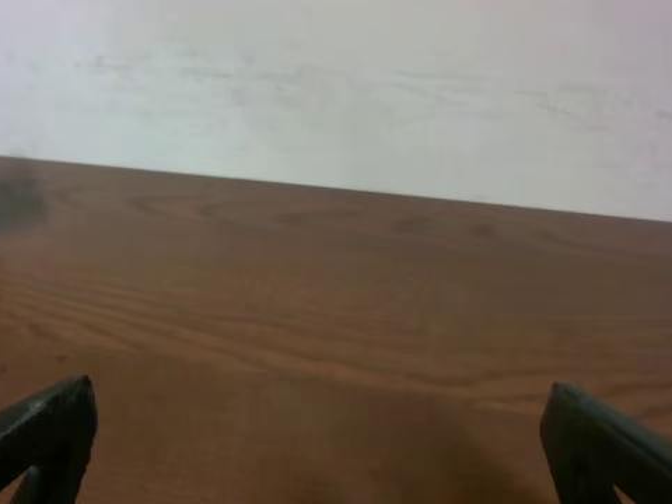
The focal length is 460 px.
1. What's the distance to the spot at <172, 408> from the camera position? [cm] Use a full sentence.
The photo places the spot at <172, 408> at a depth of 29.4 centimeters.
2. The spot at <284, 129> or the spot at <655, 472>, which one's closer? Use a full sentence.
Looking at the spot at <655, 472> and the spot at <284, 129>, what sits nearer the lens is the spot at <655, 472>.
3. What distance is the spot at <221, 27> from the camera at? [cm] Use a full sentence.
In this image, the depth of the spot at <221, 27> is roughly 54.0 centimeters.
4. Calculate the distance from the spot at <655, 472> to the spot at <221, 27>. [cm] Use a full sentence.
Going straight from the spot at <655, 472> to the spot at <221, 27> covers 59.2 centimeters.
5. In three-dimensional space, how far apart are the spot at <284, 129> and the spot at <172, 408>? [cm] Use a full sentence.
The distance from the spot at <284, 129> to the spot at <172, 408> is 39.8 centimeters.
6. At what distance from the camera does the spot at <130, 196> appear? [cm] Use a full sentence.
The distance from the camera to the spot at <130, 196> is 56.6 centimeters.
7. I'm wondering how far the spot at <123, 289> is from the spot at <79, 332>. [cm] Use a full sentence.
The vector from the spot at <79, 332> to the spot at <123, 289> has a length of 6.1 centimeters.
